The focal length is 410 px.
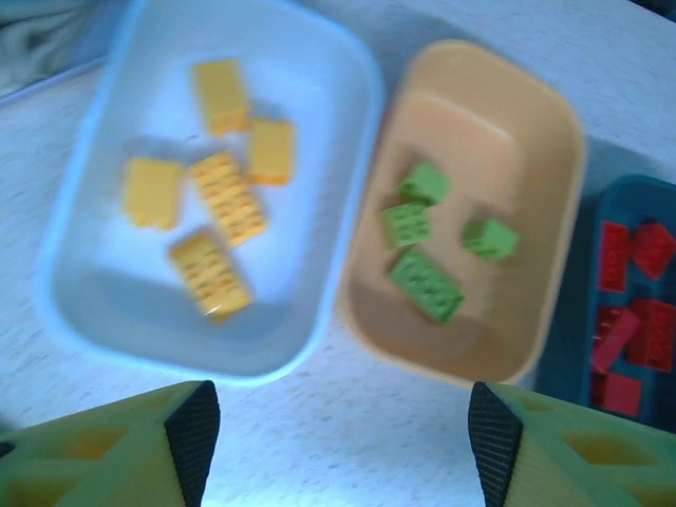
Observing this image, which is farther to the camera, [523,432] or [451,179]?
[451,179]

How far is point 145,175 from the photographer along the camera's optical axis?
0.267 metres

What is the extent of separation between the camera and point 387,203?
342mm

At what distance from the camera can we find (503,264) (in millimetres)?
365

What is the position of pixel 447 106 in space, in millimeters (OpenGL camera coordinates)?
(97, 130, -364)

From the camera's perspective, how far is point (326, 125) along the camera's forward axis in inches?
13.00

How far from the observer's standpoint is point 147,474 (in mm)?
61

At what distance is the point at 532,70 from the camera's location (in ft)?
1.324

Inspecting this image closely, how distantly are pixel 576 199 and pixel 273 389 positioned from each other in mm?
277

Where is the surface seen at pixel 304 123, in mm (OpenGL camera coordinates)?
(-27, 104, -329)

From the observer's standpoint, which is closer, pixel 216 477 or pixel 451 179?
pixel 216 477

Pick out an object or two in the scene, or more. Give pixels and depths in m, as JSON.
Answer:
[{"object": "dark teal tray", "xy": [564, 349], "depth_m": 0.338}, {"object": "orange tray", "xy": [529, 138], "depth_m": 0.359}, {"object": "white tray", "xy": [63, 285], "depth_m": 0.221}]

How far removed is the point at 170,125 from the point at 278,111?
0.081 meters

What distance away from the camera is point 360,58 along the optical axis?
0.282 meters

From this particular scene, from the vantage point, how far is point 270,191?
31.8 cm

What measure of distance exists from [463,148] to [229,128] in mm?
203

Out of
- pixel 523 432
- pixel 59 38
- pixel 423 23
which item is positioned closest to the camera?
pixel 523 432

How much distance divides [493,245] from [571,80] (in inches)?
8.65
